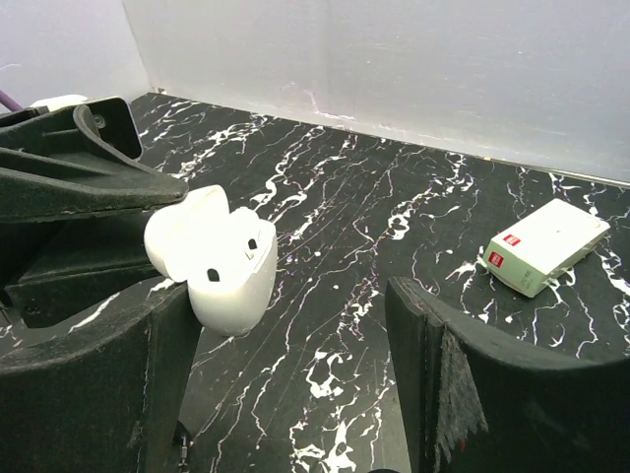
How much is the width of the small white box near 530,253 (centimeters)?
To grasp the small white box near 530,253, the gripper must open about 6.0 cm.
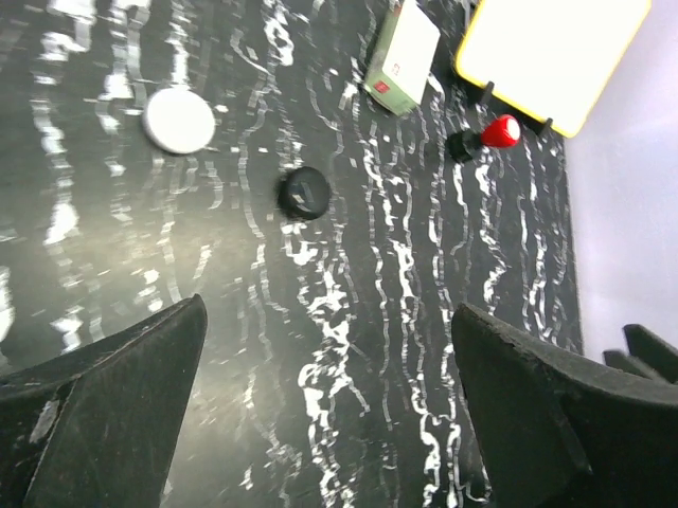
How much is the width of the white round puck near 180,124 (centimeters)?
To grasp the white round puck near 180,124, the gripper must open about 5.3 cm.
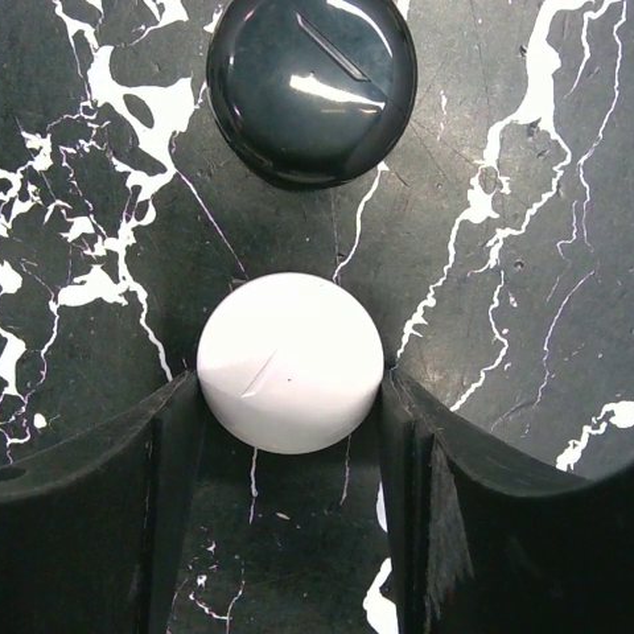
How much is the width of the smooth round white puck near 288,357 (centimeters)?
To grasp the smooth round white puck near 288,357, the gripper must open about 4.7 cm.
